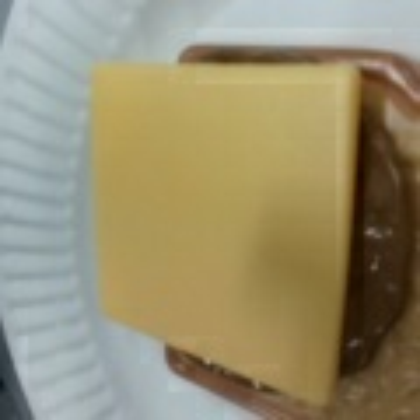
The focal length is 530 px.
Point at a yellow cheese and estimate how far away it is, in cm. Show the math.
Pixel: (222, 197)
Edges: (227, 68), (227, 365)
Span in pixels = 365 − 68 = 297 px
True span ≈ 6.1 cm
Distance from the camera = focal length × true span / span in pixels = 530 × 6.1 / 297 = 10.9 cm
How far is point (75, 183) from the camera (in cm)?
15.8
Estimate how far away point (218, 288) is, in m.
0.111
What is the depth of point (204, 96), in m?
0.103
